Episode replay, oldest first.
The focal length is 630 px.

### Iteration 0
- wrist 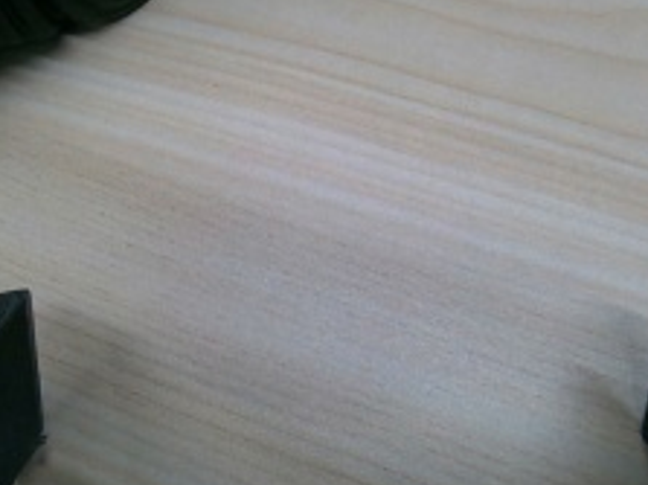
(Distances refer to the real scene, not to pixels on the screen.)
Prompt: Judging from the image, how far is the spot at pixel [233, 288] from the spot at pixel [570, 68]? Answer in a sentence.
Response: The distance separating the spot at pixel [233, 288] and the spot at pixel [570, 68] is roughly 0.084 meters.

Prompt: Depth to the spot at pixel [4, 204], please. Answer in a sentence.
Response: The camera is separated from the spot at pixel [4, 204] by 0.113 meters.

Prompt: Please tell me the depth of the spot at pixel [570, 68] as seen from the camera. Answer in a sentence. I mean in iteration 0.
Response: The distance between the lens and the spot at pixel [570, 68] is 0.136 meters.

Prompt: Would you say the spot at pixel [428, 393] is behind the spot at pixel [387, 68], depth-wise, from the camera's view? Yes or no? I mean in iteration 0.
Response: no


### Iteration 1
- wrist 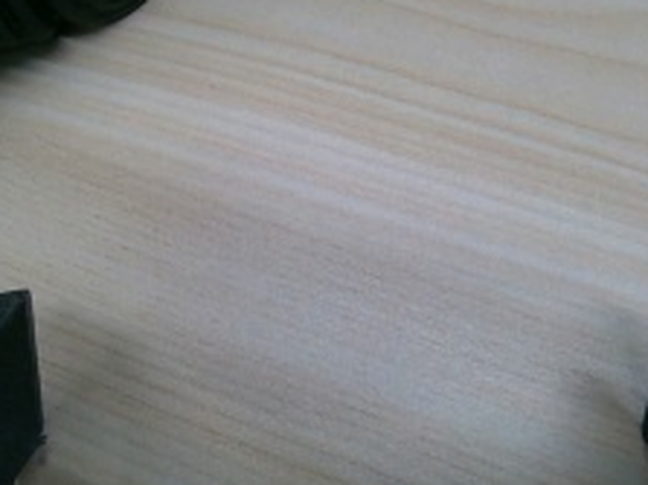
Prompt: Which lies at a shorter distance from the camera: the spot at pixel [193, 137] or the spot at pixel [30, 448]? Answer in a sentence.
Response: For the spot at pixel [193, 137] versus the spot at pixel [30, 448], closer to the camera is the spot at pixel [30, 448].

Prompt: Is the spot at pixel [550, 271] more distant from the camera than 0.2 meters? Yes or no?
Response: no

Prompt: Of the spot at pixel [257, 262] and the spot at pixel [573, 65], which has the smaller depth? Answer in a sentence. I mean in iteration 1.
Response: Looking at the spot at pixel [257, 262] and the spot at pixel [573, 65], the camera sits closer to the spot at pixel [257, 262].

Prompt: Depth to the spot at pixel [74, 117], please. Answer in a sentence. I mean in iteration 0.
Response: Along the camera's viewing axis, the spot at pixel [74, 117] is 0.124 meters out.

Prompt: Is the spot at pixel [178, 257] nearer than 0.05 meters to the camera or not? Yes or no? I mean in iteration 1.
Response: no

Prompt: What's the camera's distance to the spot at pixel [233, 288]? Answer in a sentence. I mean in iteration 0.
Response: The camera sees the spot at pixel [233, 288] at a depth of 0.108 meters.

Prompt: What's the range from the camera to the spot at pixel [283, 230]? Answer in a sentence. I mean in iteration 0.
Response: The z-distance from the camera to the spot at pixel [283, 230] is 0.114 meters.

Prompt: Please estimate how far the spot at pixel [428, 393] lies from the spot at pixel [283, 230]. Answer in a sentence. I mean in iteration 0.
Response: The estimated distance from the spot at pixel [283, 230] to the spot at pixel [428, 393] is 0.038 meters.

